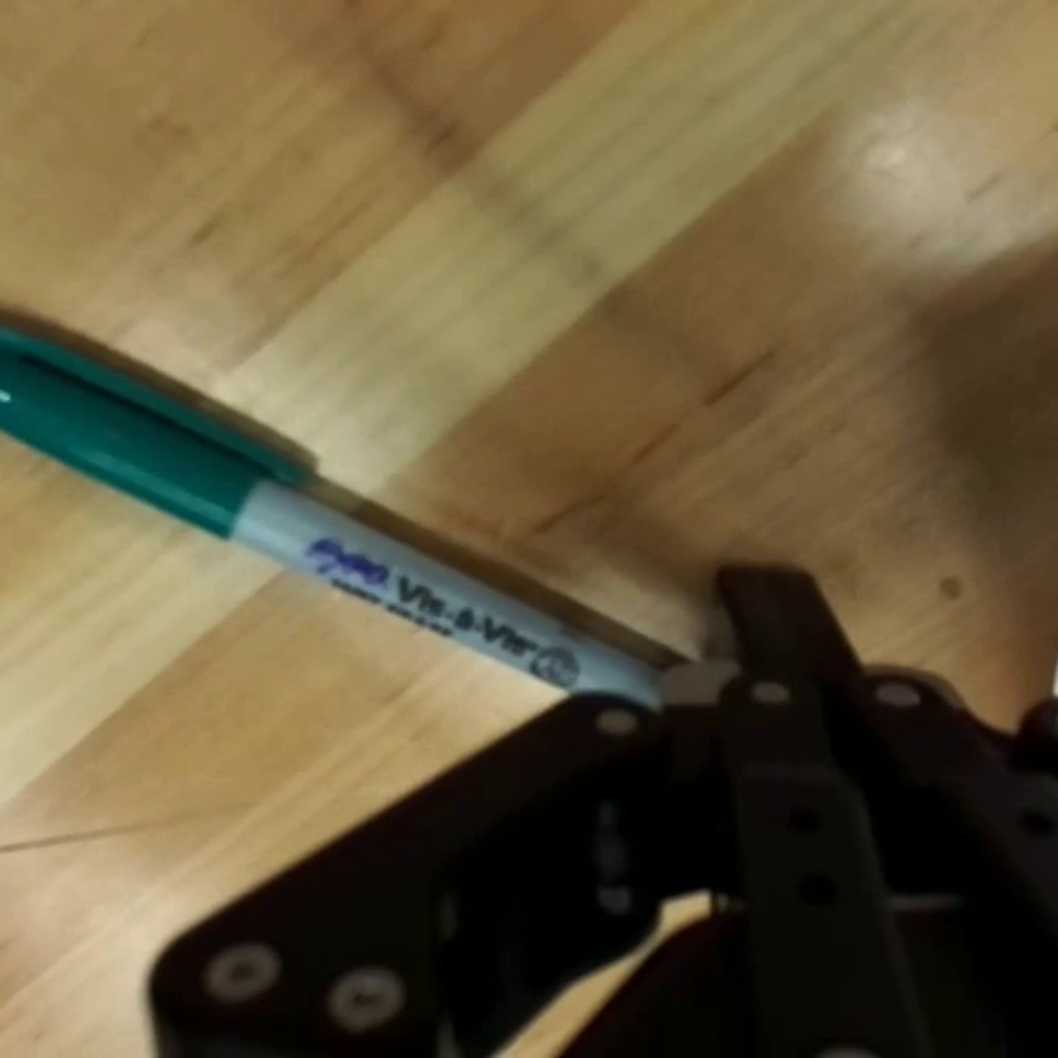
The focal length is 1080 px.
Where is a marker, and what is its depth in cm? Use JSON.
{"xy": [97, 420], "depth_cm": 14.8}
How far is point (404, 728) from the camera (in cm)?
17.4
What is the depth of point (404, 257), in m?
0.149
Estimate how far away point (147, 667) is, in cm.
16.8
